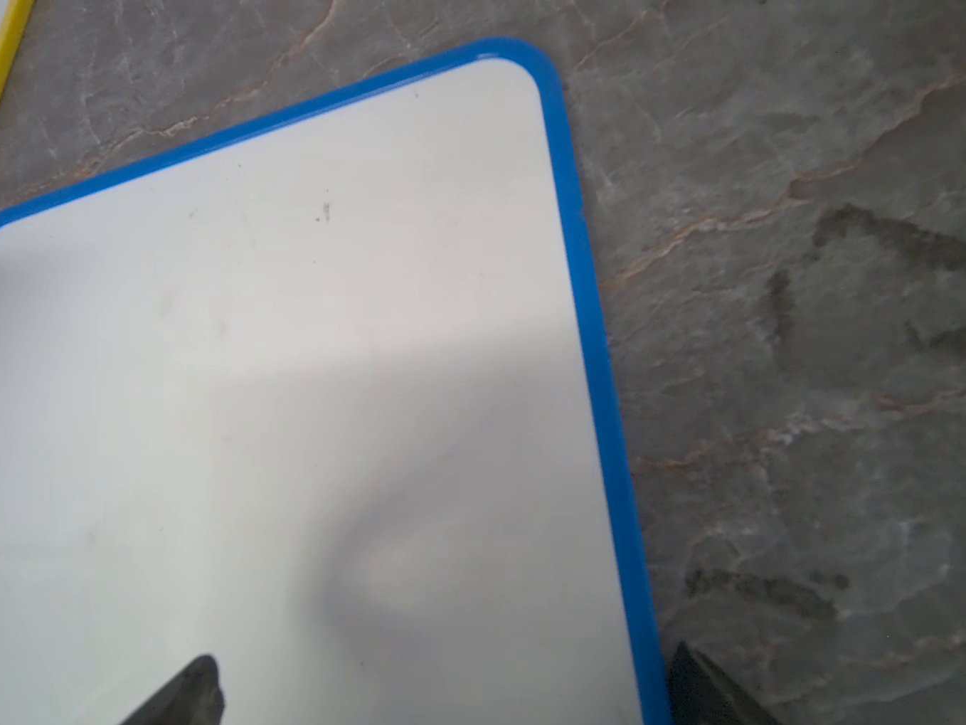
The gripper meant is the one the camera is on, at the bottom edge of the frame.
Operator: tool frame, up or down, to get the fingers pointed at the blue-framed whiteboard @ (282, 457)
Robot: up
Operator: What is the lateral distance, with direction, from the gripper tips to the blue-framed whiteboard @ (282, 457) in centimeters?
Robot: left 4.3
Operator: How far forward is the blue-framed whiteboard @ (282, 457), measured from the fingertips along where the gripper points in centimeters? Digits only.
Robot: 4.8
